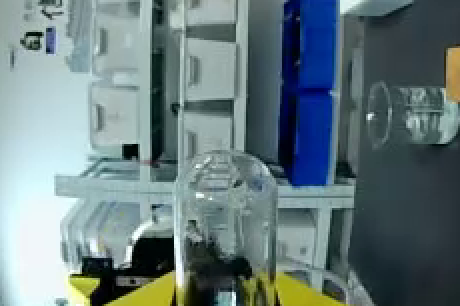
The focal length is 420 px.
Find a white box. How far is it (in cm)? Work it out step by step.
Location: (209, 61)
Opposite edges: (209, 41), (209, 99)
Apparent span = 99 - 41 = 58 px
Physical span: about 24.2 cm
Distance from the camera = focal length * physical span / apparent span = 420 * 24.2 / 58 = 175.2 cm
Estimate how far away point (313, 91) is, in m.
1.807
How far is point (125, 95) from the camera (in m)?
1.839
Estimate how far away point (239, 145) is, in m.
1.835
